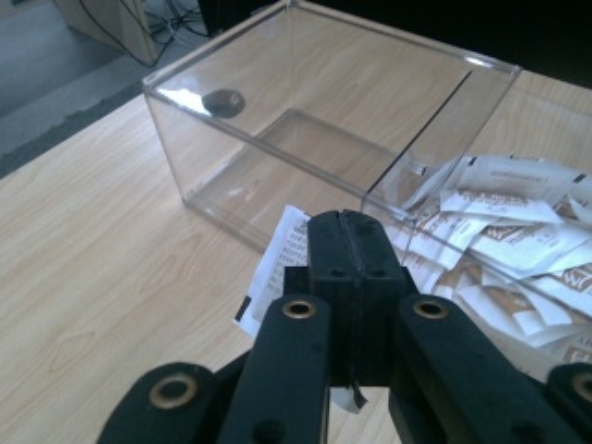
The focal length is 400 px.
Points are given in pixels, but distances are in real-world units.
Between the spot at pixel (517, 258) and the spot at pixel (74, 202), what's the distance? 32.7 cm
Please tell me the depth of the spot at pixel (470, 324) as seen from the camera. 6.7 cm
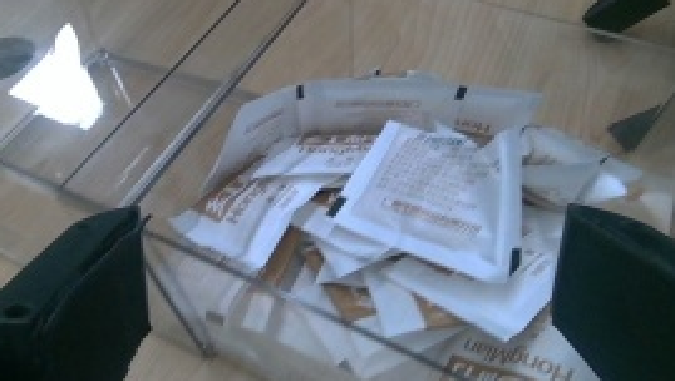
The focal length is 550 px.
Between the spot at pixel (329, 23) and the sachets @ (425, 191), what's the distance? 8.7 cm
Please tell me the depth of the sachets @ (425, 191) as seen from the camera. 19.1 cm
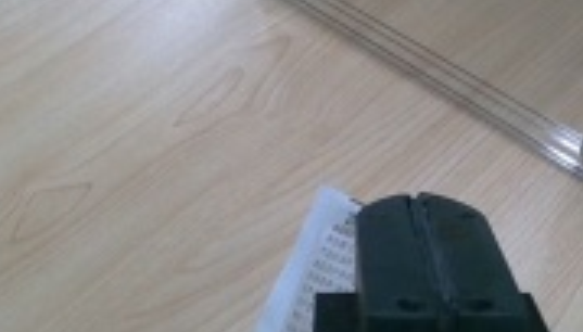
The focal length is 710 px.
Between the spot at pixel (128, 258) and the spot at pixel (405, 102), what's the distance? 11.5 cm
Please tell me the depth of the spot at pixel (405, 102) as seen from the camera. 26.5 cm
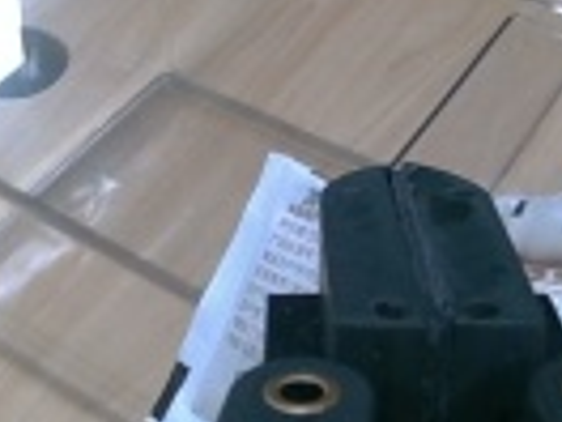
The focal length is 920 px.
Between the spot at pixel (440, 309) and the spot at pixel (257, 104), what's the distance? 33.4 cm
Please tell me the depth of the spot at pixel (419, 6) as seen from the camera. 31.8 cm
